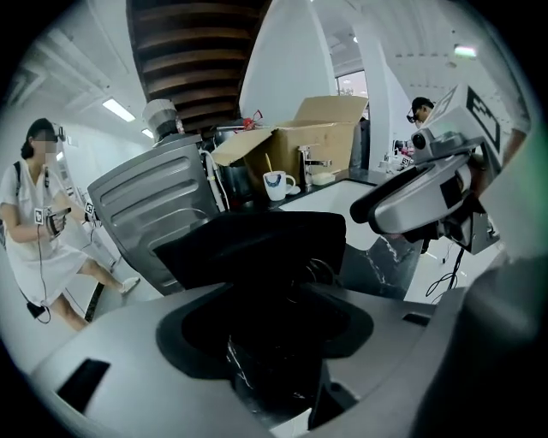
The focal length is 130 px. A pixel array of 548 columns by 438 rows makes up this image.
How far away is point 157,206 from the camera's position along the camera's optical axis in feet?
1.366

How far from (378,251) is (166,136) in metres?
1.601

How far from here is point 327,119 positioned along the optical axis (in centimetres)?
73.5

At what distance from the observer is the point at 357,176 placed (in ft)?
1.983

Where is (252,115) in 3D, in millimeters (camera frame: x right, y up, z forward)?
(-314, 1583, 1648)

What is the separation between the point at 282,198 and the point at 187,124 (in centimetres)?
227.7

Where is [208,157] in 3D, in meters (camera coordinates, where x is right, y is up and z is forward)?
(-0.283, 0.269, 0.504)

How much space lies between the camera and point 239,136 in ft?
2.010

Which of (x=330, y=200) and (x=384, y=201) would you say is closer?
(x=384, y=201)

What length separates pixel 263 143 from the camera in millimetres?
550

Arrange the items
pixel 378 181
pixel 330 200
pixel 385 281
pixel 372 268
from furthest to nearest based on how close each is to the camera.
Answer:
1. pixel 378 181
2. pixel 330 200
3. pixel 372 268
4. pixel 385 281

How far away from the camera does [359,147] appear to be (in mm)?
1231

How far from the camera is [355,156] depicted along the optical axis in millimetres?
1195

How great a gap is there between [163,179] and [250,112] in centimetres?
195.9

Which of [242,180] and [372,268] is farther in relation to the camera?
[242,180]

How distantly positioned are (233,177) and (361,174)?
126.0cm

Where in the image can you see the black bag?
[249, 244]

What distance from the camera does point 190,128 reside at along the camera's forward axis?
1.629 meters
